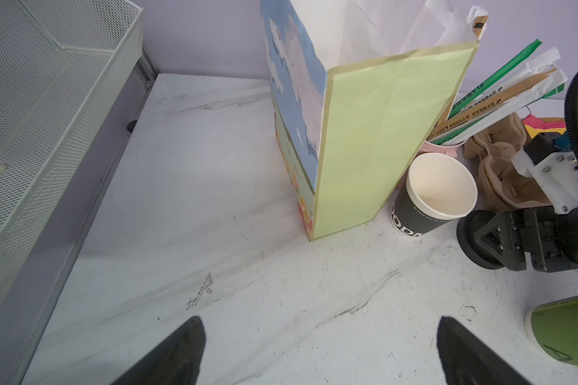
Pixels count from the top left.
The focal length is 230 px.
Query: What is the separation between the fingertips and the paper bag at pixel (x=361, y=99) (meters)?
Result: The distance from the fingertips to the paper bag at pixel (x=361, y=99) is 0.125 meters.
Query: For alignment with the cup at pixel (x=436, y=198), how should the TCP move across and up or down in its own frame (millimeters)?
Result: To center the cup at pixel (x=436, y=198) on the tool axis, the gripper moves 168 millimeters right and 63 millimeters down.
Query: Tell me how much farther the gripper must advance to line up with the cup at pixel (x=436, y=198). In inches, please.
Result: To be level with the cup at pixel (x=436, y=198), the gripper must still advance 9.4 inches.
